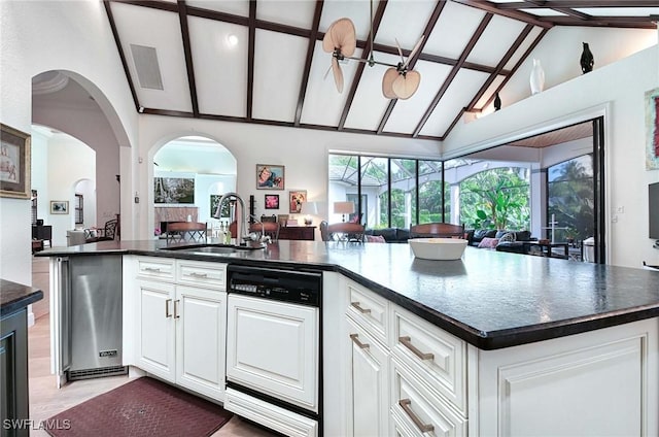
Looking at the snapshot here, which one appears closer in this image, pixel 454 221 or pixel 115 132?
pixel 115 132

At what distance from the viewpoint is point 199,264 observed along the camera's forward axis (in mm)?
1832

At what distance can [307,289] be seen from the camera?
4.79 feet

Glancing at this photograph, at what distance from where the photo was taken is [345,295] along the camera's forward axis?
134cm

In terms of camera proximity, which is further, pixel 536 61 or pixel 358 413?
pixel 536 61

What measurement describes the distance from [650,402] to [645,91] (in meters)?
4.69

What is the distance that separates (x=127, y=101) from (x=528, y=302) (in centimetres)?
625

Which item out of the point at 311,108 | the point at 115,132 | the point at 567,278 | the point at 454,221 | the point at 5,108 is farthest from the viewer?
the point at 454,221

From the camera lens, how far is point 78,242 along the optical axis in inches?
279

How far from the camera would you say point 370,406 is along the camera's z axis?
1.10m

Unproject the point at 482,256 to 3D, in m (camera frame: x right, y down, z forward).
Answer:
(0.82, 0.20, 1.69)

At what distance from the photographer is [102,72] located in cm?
423

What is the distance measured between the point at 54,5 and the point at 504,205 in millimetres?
8997

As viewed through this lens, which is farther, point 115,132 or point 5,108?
point 115,132

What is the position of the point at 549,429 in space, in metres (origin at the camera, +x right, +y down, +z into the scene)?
(0.46, 0.44, 0.65)

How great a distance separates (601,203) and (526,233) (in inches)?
102

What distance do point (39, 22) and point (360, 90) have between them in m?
4.71

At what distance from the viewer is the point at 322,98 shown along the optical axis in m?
6.27

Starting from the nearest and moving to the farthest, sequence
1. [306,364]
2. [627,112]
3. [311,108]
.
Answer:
[306,364], [627,112], [311,108]

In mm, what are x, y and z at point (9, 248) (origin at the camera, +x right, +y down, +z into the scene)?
(-2704, 257, 2664)

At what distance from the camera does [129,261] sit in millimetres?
2150

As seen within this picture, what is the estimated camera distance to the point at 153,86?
5488mm

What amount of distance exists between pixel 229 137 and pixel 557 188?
760 centimetres
